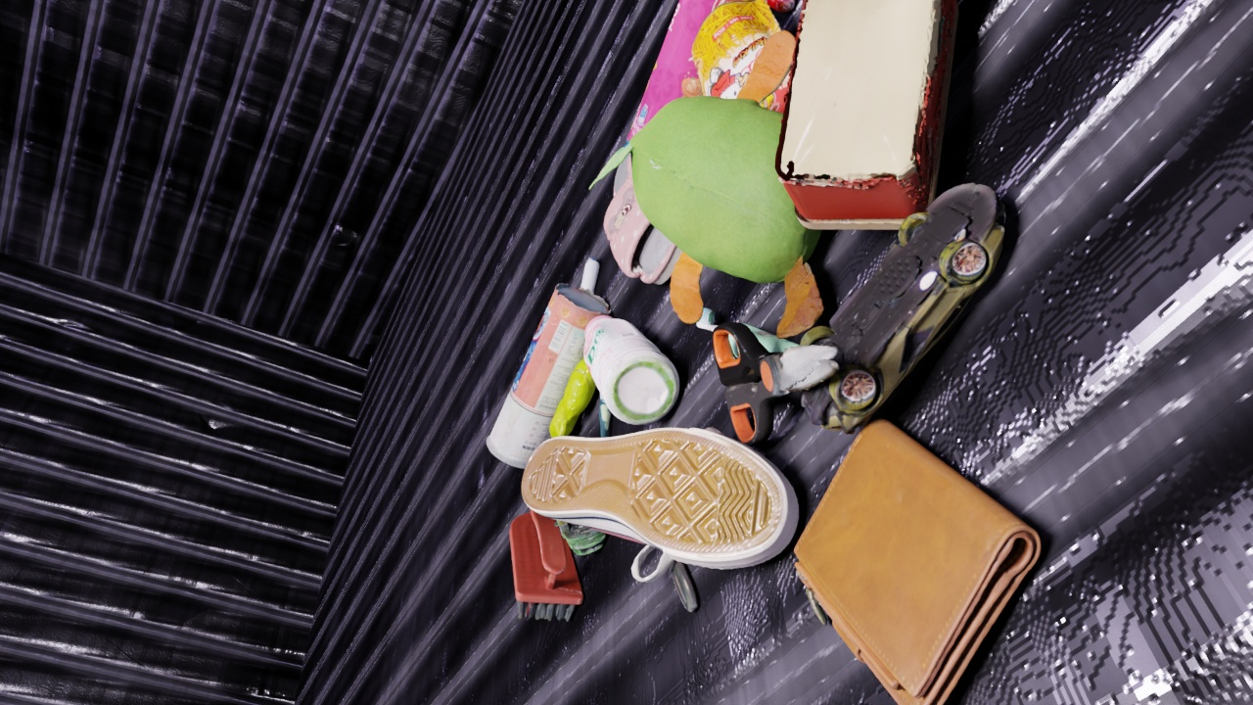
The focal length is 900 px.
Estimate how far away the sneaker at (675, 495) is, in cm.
64.9
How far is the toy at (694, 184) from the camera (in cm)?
66.3
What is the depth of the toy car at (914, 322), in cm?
49.8
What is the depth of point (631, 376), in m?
0.821
